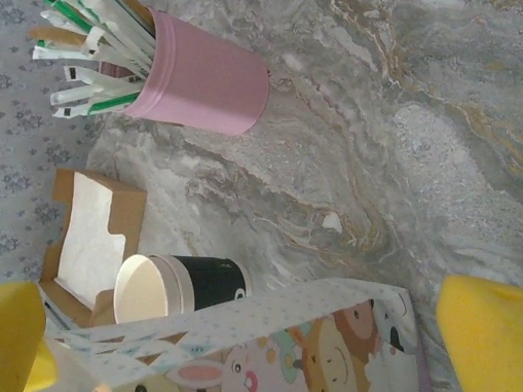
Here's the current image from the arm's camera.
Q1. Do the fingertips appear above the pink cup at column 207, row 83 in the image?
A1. no

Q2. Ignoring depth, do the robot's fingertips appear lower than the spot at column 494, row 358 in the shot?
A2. no

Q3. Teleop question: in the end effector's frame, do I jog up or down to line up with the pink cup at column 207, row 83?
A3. down

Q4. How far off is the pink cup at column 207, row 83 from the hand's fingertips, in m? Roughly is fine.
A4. 0.32m

